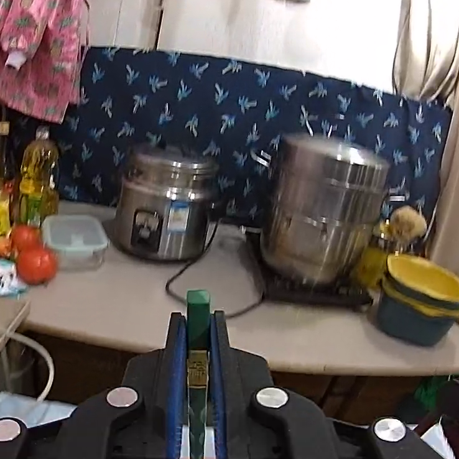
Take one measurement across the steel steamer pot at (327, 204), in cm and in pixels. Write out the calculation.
True size ≈ 33.4 cm
Edge pixels: (304, 283), (325, 137)
Size in the image = sqrt((325 - 304)^2 + (283 - 137)^2) = 148 px
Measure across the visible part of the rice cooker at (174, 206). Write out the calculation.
True size ≈ 22.8 cm
Edge pixels: (119, 197), (211, 213)
Size in the image = sqrt((211 - 119)^2 + (213 - 197)^2) = 93 px
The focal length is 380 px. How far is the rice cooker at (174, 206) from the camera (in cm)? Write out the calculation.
Distance = focal length * true size / size in the image = 380 * 22.8 / 93 = 93.2 cm
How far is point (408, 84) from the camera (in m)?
1.08
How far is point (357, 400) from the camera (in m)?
0.85
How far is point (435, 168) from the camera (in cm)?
102.6
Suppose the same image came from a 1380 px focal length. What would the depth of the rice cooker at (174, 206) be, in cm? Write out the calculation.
Distance = focal length * true size / size in the image = 1380 * 22.8 / 93 = 338.3 cm
